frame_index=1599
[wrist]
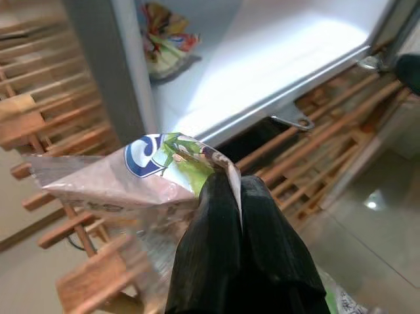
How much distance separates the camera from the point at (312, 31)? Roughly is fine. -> ~38 cm
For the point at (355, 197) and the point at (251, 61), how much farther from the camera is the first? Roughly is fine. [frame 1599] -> ~61 cm
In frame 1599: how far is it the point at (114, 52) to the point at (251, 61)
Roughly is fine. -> ~21 cm
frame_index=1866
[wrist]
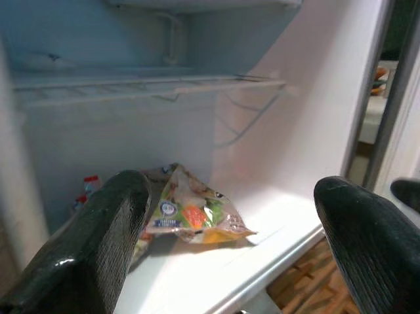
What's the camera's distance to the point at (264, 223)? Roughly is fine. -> ~35 cm
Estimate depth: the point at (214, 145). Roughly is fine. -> ~47 cm
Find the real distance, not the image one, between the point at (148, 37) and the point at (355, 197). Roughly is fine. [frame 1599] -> ~92 cm
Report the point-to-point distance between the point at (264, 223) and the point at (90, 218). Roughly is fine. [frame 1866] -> ~31 cm
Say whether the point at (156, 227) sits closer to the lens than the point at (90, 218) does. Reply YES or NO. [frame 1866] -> NO
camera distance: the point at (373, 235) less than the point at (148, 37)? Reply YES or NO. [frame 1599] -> NO
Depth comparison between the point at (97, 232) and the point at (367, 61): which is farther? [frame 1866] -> The point at (367, 61)
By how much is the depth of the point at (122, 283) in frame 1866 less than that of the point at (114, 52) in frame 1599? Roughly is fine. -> 7 cm
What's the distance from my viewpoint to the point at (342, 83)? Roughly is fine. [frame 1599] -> ~37 cm
